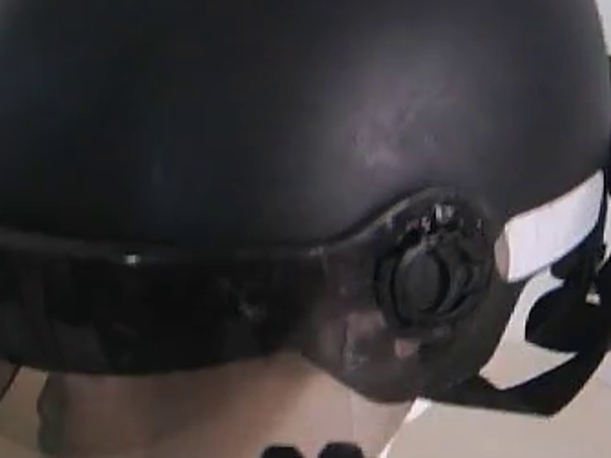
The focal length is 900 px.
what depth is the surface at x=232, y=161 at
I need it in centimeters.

19.5

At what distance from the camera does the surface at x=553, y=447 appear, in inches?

25.4

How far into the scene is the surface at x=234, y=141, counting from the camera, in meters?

0.196

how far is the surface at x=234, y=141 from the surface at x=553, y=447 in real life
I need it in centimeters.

52.1

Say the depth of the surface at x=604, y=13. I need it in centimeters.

66.2

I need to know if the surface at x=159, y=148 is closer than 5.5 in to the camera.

No

